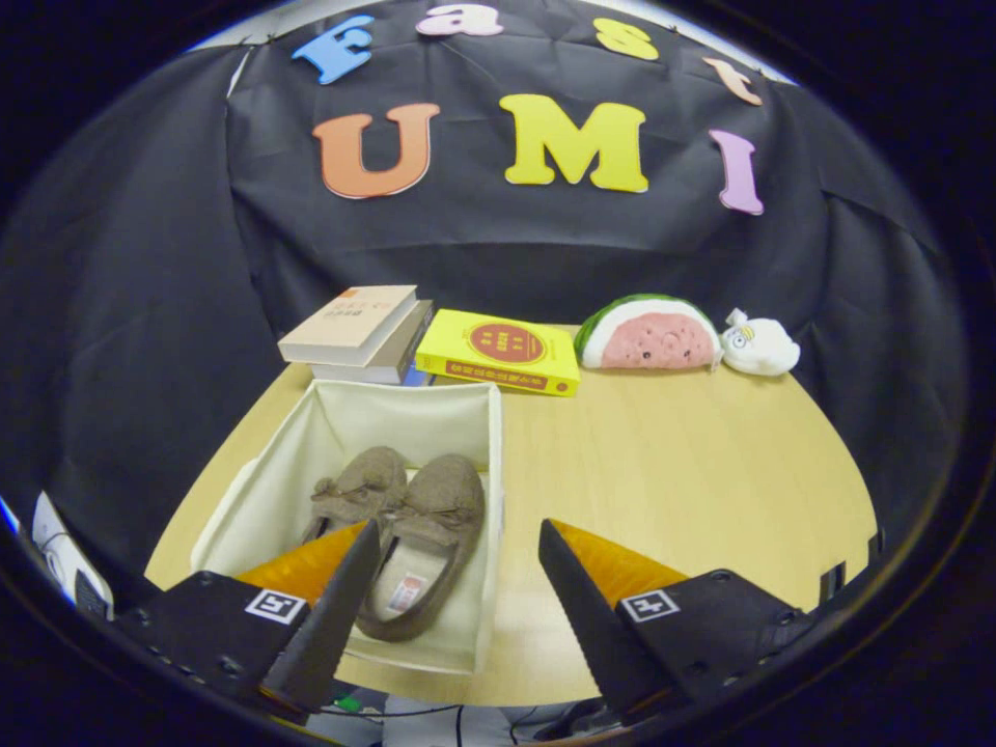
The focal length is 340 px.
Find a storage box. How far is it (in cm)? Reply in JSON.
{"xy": [432, 421], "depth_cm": 31.7}
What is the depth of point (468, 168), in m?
0.662
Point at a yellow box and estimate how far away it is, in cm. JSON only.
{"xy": [515, 354], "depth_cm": 53.9}
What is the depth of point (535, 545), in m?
0.304
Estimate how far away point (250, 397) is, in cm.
86.2
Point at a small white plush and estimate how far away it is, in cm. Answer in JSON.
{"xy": [754, 340], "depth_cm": 50.8}
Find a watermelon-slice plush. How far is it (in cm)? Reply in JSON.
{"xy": [648, 333], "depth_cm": 53.8}
